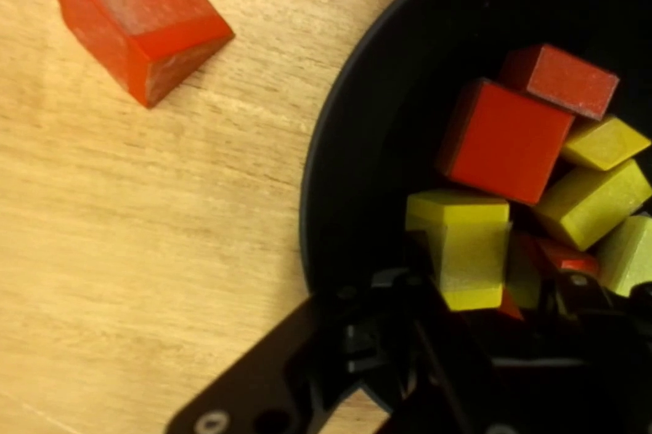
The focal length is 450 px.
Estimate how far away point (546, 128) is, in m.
0.157
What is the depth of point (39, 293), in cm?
19.0
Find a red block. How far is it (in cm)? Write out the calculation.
Location: (546, 72)
Endpoints: (507, 57), (610, 98)
Size in pixels = sqrt((610 - 507)^2 + (98 - 57)^2) = 111 px
Physical size: about 4.0 cm
Depth = focal length * physical size / size in pixels = 450 * 4.0 / 111 = 16.2 cm
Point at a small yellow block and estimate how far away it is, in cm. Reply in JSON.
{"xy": [647, 253], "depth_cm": 16.7}
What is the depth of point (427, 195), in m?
0.174
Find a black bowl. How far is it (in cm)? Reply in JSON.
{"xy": [390, 90], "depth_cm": 15.7}
